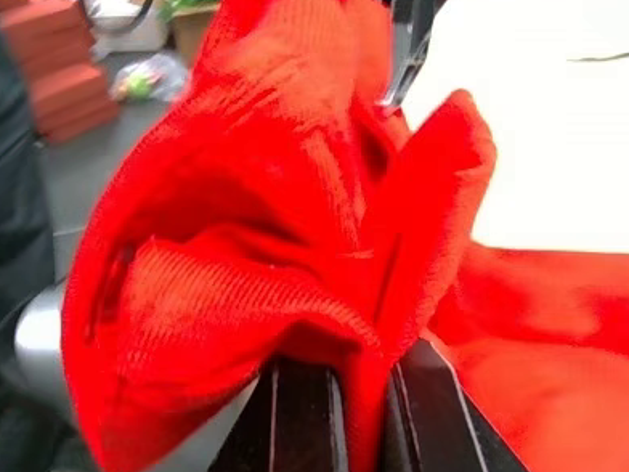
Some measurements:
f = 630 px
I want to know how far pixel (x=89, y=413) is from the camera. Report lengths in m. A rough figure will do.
0.08 metres
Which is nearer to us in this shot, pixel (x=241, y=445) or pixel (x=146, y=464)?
pixel (x=241, y=445)
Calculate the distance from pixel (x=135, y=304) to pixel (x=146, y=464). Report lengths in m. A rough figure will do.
0.03 metres
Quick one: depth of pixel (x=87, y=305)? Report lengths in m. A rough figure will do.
0.08 metres
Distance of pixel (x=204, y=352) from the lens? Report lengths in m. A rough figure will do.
0.07 metres
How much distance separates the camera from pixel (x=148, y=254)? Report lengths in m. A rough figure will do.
0.07 metres
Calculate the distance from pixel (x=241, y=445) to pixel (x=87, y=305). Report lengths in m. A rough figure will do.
0.03 metres
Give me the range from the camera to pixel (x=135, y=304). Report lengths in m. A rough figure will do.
0.07 metres
